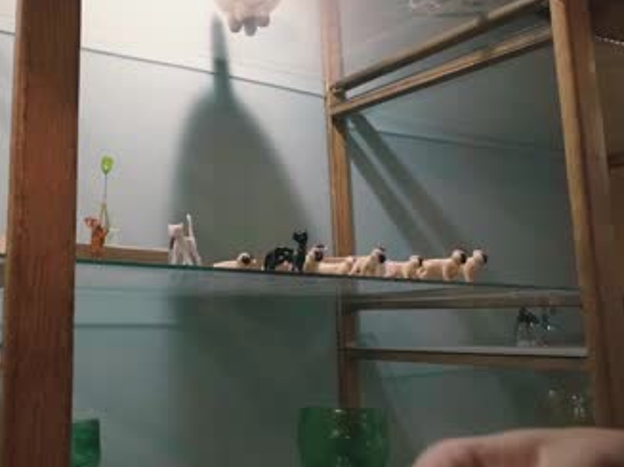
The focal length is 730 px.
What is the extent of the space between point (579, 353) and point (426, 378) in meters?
0.46

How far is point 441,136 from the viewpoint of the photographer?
160 cm

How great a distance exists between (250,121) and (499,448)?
3.73ft

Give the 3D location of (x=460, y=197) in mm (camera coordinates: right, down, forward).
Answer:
(306, -79, 1649)

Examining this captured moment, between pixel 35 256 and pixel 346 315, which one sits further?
pixel 346 315

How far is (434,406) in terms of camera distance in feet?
4.92

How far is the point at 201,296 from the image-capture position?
120 cm

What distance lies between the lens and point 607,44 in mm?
1174

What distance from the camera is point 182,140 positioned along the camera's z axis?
124 centimetres

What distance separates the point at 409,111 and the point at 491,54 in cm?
28

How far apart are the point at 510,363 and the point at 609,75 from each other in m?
0.52

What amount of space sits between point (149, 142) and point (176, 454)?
1.68ft

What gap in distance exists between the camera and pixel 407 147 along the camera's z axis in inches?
61.0

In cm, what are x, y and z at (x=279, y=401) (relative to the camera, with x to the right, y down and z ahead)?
(-6, 29, 129)

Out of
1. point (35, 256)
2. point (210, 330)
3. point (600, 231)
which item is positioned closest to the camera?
point (35, 256)

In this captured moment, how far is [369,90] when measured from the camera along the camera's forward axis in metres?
1.43

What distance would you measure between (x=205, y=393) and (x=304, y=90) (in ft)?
1.99

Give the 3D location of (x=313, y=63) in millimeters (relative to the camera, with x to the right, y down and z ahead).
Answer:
(-1, -327, 1416)

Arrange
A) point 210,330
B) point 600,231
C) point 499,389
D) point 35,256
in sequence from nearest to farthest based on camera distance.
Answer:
point 35,256 → point 600,231 → point 210,330 → point 499,389

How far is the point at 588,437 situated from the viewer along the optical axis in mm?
244

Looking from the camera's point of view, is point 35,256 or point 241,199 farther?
point 241,199

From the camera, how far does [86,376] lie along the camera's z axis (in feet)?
3.54

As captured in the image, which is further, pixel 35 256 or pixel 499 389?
pixel 499 389
